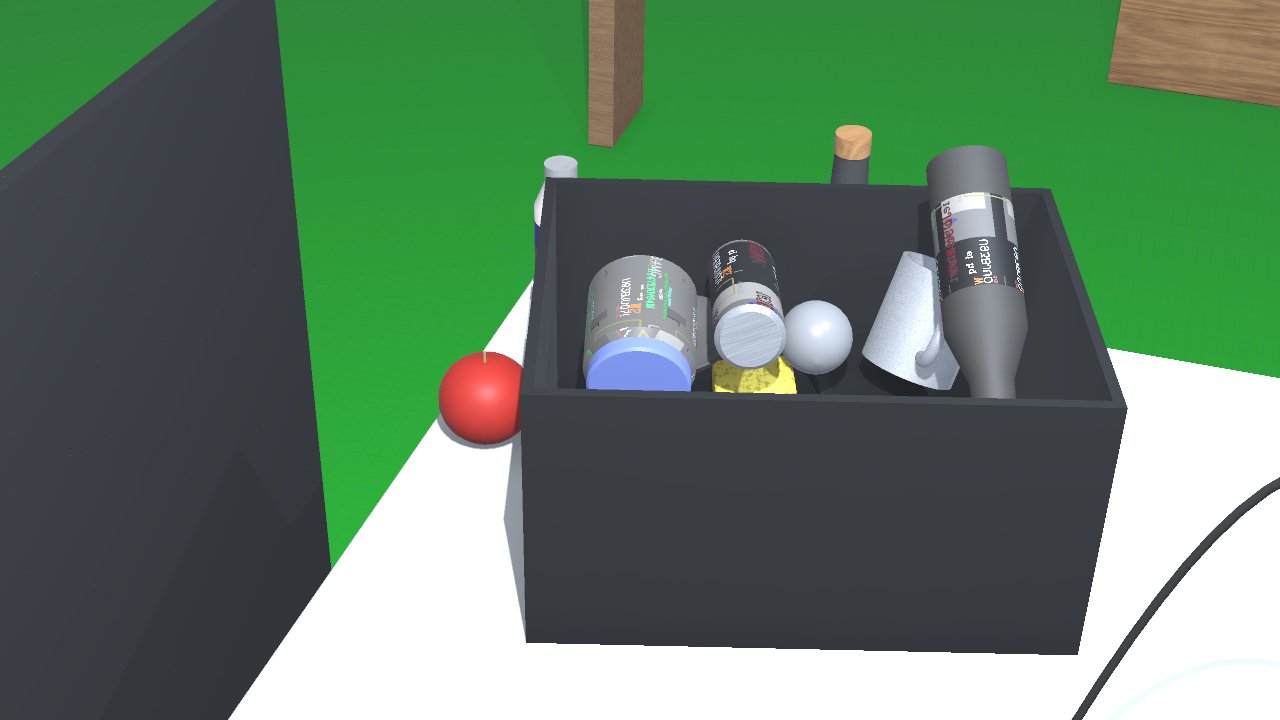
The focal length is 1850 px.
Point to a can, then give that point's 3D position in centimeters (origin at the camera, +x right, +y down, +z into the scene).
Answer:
[746, 305], at (7.8, -4.0, 134.6)

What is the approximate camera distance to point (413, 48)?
4366mm

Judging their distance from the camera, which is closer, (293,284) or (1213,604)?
(1213,604)

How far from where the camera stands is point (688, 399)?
47.95 inches

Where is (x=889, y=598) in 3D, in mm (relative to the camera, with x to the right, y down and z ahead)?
(177, 169, 1312)

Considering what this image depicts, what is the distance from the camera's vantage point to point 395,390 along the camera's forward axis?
3202 millimetres

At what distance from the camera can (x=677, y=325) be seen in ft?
4.409

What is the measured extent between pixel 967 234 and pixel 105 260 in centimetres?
71.7

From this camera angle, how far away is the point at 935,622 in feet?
4.344

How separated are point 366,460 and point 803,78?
169.2 centimetres

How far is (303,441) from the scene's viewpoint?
200.9 cm

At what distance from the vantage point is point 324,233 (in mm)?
3643

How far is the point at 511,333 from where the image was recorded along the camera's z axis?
5.509 feet

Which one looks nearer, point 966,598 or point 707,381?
point 966,598

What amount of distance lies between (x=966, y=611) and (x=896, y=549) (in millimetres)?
78

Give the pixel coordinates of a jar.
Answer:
(641, 326)

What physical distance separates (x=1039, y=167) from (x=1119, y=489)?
2.517 metres

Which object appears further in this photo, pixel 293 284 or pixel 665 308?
pixel 293 284

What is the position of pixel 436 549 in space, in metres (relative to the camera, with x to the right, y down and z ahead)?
(-0.157, 0.146, 1.426)
